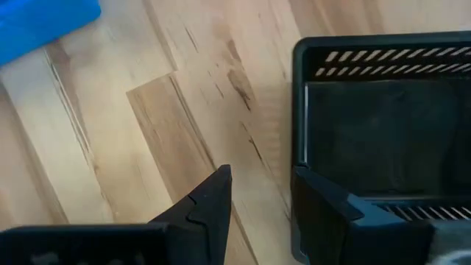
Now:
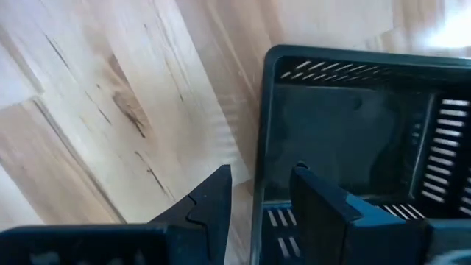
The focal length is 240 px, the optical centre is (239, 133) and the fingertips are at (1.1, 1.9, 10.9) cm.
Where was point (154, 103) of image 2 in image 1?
[261, 79]
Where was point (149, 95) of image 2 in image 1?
[256, 72]
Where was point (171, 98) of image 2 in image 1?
[275, 75]
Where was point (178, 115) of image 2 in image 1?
[280, 90]
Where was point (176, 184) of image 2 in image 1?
[273, 156]
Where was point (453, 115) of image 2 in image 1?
out of view
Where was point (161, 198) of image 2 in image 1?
[258, 167]
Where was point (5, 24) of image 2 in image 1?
[157, 15]
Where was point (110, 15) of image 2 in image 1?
[233, 8]
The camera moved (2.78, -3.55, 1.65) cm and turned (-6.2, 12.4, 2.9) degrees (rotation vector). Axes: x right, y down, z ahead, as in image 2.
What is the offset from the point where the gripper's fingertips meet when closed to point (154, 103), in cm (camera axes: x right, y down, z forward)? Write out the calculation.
In image 1: (261, 79)
Lens distortion: small
With the camera's turn undone = (261, 79) rotated by (6.2, -12.4, -2.9) degrees = (205, 51)
Shift in y = 51 - 103 = -52 px
Pixels from centre = 51 - 133 = -82 px
Depth = (focal length * move down - pixels from centre * move ahead) / shift = (240 * (-3.55) - (-82) * 1.65) / (-52) = (-852 - (-135.3)) / (-52) = -716.7 / (-52) = 13.8 cm
Right of the camera = (x - centre x) * depth / focal length = (154 - 239) * 13.8 / 240 = -4.9 cm
Down from the camera = (y - centre y) * depth / focal length = (103 - 133) * 13.8 / 240 = -1.7 cm
From the fingertips = (right, down, depth) - fingertips = (-4.9, -1.7, 13.8) - (1.1, 1.9, 10.9) = (-6.0, -3.6, 2.9) cm
Between the fingers? no
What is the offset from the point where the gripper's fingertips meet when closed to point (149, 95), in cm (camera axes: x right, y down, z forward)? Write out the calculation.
In image 1: (256, 72)
Lens distortion: small
With the camera's turn undone = (256, 72) rotated by (6.2, -12.4, -2.9) degrees = (199, 43)
Shift in y = 43 - 95 = -52 px
Pixels from centre = 43 - 133 = -90 px
Depth = (focal length * move down - pixels from centre * move ahead) / shift = (240 * (-3.55) - (-90) * 1.65) / (-52) = (-852 - (-148.5)) / (-52) = -703.5 / (-52) = 13.5 cm
Right of the camera = (x - centre x) * depth / focal length = (149 - 239) * 13.5 / 240 = -5.1 cm
Down from the camera = (y - centre y) * depth / focal length = (95 - 133) * 13.5 / 240 = -2.1 cm
From the fingertips = (right, down, depth) - fingertips = (-5.1, -2.1, 13.5) - (1.1, 1.9, 10.9) = (-6.2, -4.0, 2.6) cm
Between the fingers? no
